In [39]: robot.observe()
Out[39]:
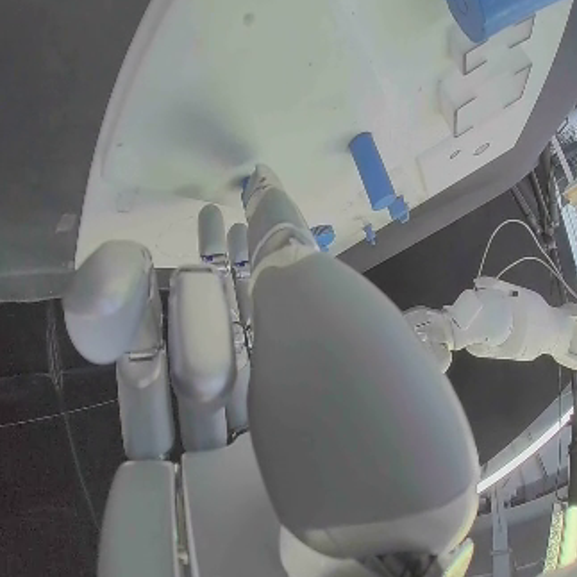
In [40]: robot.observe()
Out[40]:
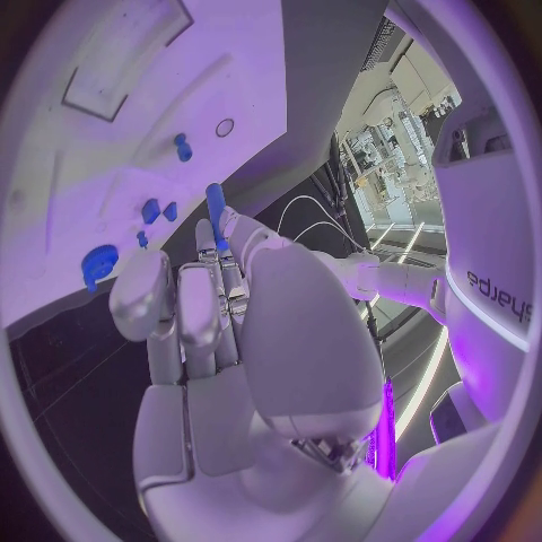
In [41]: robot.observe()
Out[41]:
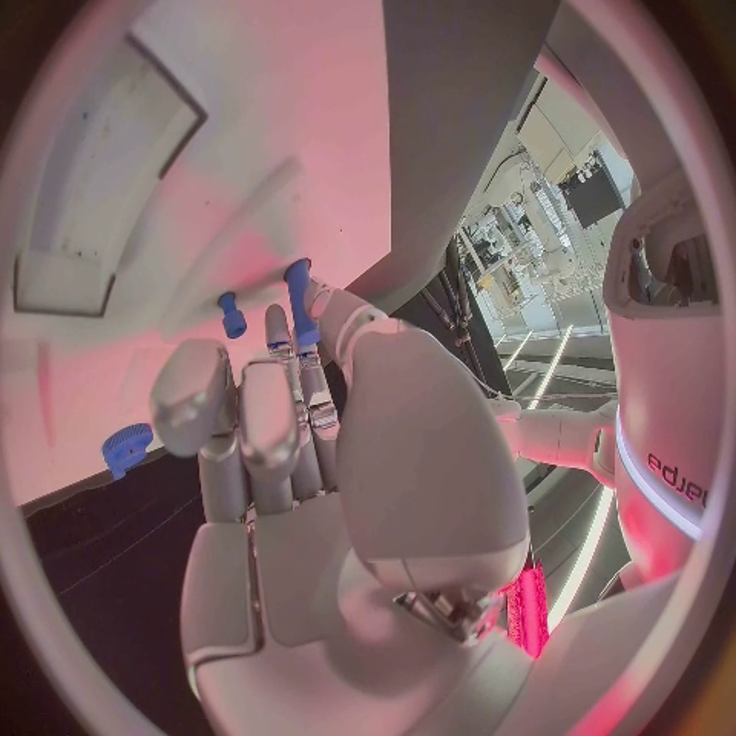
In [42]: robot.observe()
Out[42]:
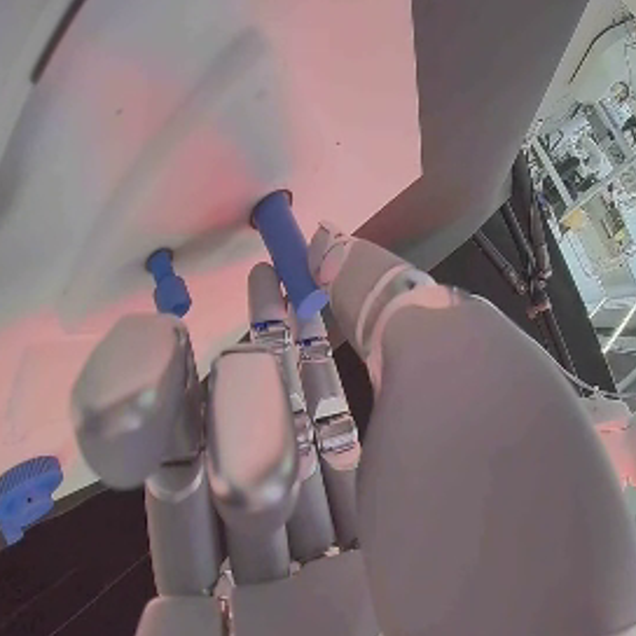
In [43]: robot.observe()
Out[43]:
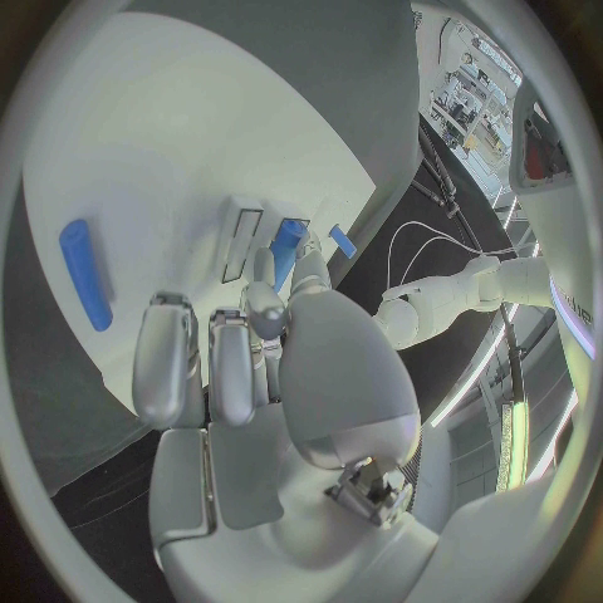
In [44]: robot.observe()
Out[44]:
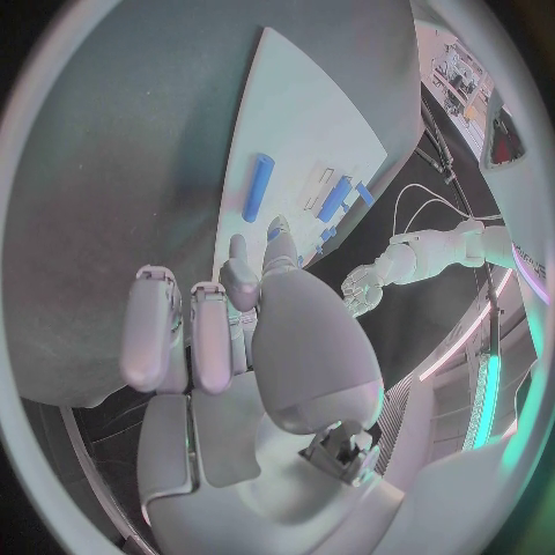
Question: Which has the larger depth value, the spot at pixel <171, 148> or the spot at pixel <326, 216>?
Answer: The spot at pixel <326, 216>.

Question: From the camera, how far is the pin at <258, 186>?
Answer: 11.2 cm.

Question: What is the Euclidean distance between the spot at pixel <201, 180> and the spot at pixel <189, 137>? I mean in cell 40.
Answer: 8.3 cm.

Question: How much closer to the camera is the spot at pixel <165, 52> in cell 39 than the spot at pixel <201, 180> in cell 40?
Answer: 13.8 cm.

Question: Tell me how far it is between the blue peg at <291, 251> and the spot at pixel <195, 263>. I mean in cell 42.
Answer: 4.6 cm.

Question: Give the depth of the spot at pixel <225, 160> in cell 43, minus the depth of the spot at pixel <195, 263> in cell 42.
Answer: -6.5 cm.

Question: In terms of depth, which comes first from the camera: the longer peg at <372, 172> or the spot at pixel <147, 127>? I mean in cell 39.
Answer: The spot at pixel <147, 127>.

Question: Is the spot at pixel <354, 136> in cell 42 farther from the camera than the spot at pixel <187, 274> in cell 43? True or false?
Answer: True.

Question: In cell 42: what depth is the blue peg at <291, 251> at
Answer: 12.9 cm.

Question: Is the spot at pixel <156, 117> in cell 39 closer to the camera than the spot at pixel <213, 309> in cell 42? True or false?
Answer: True.

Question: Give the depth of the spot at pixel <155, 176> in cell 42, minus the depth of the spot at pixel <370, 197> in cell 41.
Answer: -3.2 cm.

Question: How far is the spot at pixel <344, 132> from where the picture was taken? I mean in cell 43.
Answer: 12.2 cm.

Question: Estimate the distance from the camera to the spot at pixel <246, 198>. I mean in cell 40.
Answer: 40.9 cm.

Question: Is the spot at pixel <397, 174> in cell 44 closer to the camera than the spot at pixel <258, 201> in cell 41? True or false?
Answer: False.

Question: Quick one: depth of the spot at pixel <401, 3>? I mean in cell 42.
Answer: 9.1 cm.

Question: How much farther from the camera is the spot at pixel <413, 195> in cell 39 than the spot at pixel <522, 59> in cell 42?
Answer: 12.4 cm.

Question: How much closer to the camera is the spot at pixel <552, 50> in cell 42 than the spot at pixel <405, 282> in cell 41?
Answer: 26.2 cm.

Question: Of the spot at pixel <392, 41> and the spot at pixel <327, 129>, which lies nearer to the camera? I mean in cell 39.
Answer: The spot at pixel <392, 41>.

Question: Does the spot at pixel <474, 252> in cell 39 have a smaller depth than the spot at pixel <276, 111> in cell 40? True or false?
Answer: False.

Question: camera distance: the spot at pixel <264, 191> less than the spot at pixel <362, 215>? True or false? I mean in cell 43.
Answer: True.

